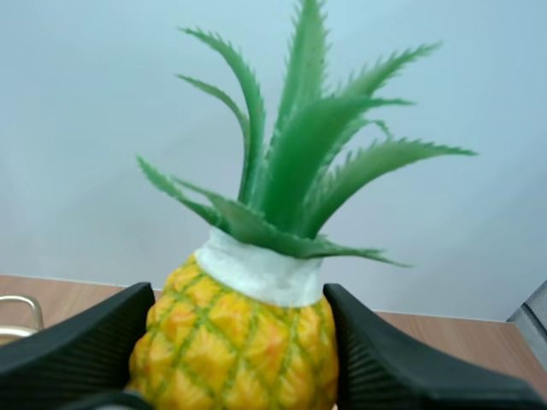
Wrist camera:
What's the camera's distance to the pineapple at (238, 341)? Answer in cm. 7.9 centimetres.
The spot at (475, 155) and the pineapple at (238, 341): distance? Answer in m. 0.350 metres.
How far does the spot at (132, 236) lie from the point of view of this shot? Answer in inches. 16.8 inches.
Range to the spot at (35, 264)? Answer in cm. 47.0 centimetres.
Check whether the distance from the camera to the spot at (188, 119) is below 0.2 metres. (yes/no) No.
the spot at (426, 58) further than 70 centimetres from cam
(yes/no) No.
